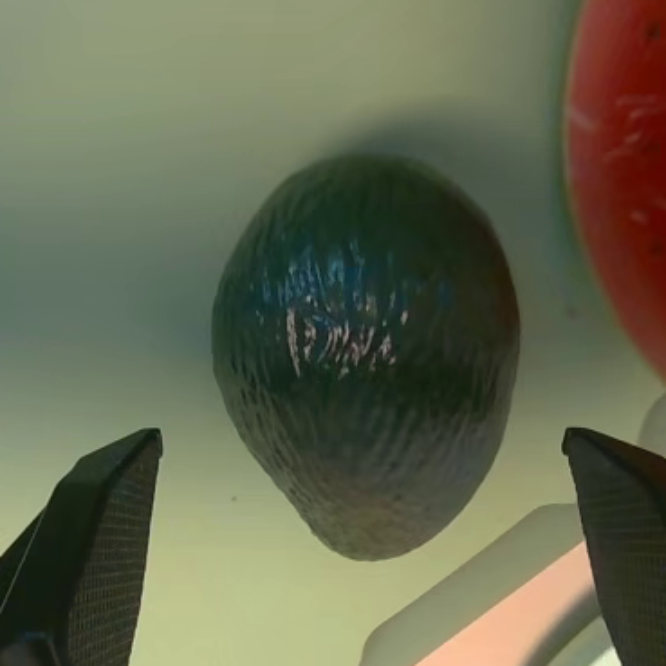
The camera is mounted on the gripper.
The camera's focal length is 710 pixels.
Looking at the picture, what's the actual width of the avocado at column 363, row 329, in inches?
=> Best guess: 2.5in.
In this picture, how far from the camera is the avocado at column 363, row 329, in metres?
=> About 0.125m.
